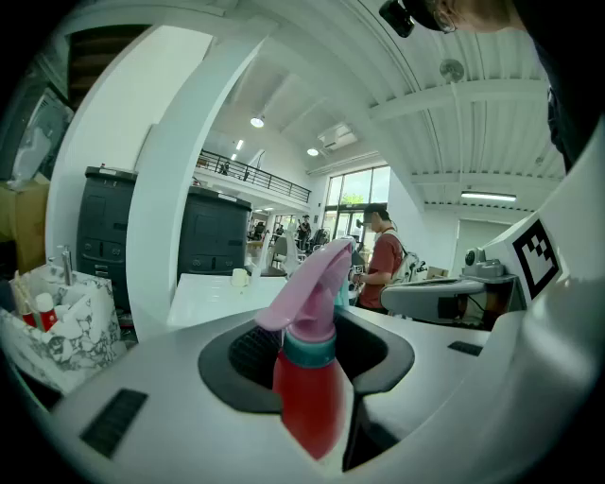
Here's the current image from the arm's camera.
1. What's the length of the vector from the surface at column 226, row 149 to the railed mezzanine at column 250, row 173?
1.51 m
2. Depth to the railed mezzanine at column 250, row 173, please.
5.81 m
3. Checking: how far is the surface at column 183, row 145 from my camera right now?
0.44 m
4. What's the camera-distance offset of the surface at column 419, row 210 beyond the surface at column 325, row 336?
3.58 m
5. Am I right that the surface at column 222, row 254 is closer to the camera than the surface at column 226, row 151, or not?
yes
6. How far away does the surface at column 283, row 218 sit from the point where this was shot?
7.39 m
